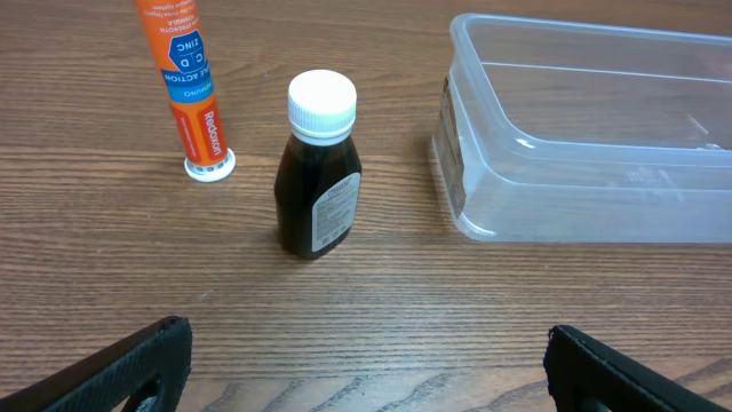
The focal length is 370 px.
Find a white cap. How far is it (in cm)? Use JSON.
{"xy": [321, 93], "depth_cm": 15.6}
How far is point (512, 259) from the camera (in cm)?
25.2
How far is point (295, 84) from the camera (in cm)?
15.9
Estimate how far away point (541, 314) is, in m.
0.229
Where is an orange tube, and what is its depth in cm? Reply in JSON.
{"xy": [172, 26], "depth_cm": 17.5}
